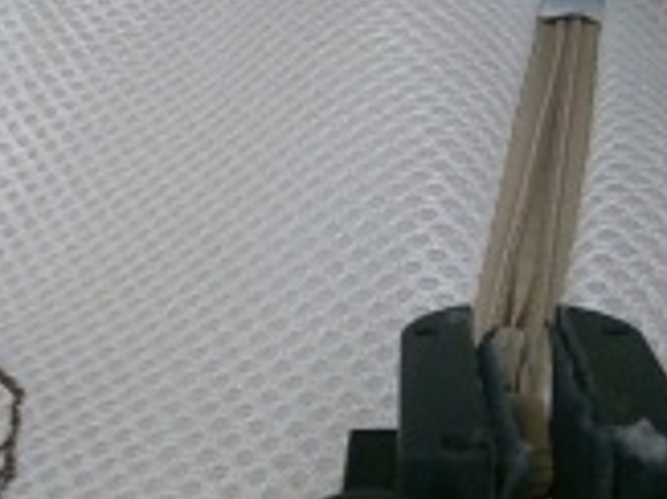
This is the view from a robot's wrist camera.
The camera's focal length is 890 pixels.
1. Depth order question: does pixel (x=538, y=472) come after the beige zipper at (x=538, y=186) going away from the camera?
Nope.
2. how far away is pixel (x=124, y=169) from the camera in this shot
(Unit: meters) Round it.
About 0.19 m.
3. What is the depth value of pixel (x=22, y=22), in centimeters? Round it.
About 21 cm from the camera.
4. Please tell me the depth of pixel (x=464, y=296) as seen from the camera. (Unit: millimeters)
159 mm.
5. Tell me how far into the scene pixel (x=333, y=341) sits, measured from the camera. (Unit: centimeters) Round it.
Approximately 16 cm.
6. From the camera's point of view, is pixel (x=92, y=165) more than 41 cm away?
Nope.
